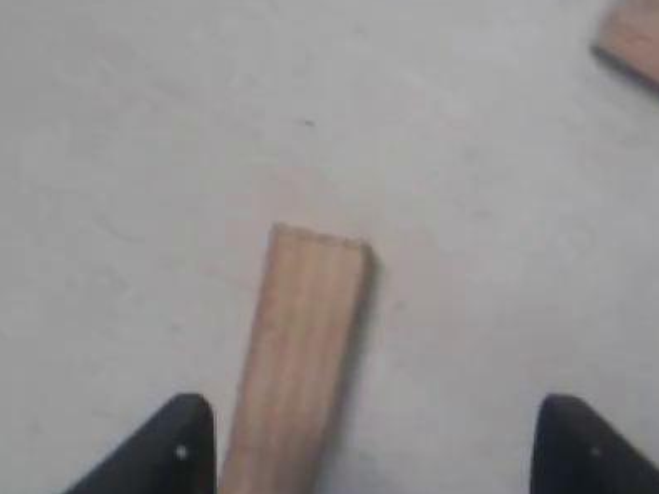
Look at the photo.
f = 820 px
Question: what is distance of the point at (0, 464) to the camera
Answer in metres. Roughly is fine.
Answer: 0.16 m from the camera.

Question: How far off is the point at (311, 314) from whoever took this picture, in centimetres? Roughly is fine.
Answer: It's about 15 cm away.

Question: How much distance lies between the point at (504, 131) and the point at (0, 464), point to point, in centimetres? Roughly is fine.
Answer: Somewhere around 11 cm.

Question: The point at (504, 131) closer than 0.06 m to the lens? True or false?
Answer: false

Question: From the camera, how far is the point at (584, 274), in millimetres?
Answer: Around 151 mm.

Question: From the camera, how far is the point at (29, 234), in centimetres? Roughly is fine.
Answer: 16 cm.

